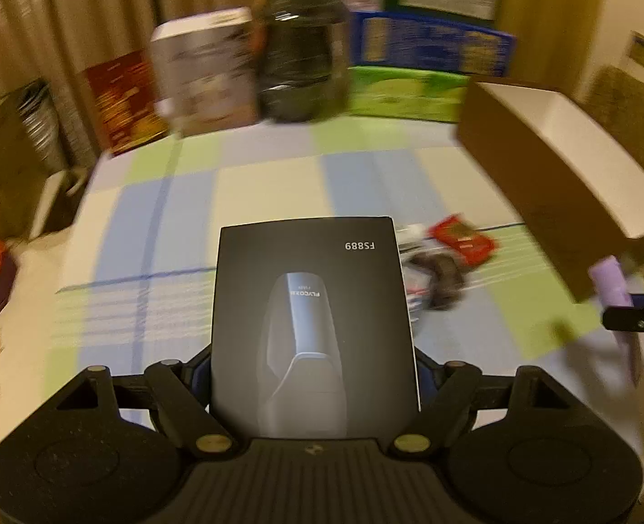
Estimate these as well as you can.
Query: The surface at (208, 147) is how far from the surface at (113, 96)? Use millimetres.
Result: It's about 178 millimetres.
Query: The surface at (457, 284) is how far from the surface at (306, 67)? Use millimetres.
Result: It's about 373 millimetres.
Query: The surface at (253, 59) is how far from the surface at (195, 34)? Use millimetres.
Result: It's about 99 millimetres.
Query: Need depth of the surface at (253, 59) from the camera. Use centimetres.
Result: I'd say 43.7 centimetres.
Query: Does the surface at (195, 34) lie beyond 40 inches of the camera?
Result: no
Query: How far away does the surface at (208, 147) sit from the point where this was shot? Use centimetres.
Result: Roughly 48.2 centimetres.
